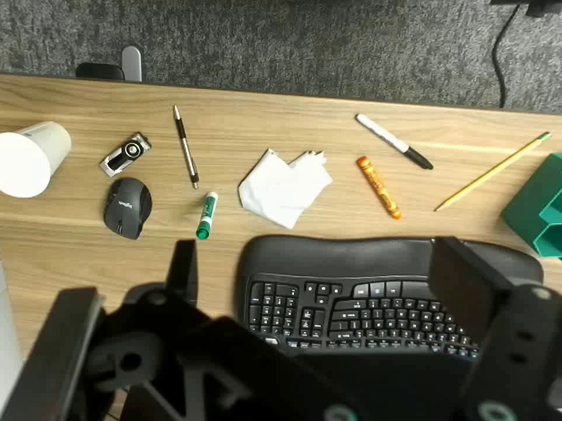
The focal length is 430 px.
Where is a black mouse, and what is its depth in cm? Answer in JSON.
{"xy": [127, 207], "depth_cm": 64.9}
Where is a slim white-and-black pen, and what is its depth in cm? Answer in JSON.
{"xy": [393, 140], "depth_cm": 61.3}
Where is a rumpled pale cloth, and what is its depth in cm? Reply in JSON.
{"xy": [281, 190], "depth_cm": 65.8}
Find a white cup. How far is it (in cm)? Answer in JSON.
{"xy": [52, 143], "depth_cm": 57.9}
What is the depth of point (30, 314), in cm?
81.7
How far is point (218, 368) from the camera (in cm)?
8.6
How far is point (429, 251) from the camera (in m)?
0.68
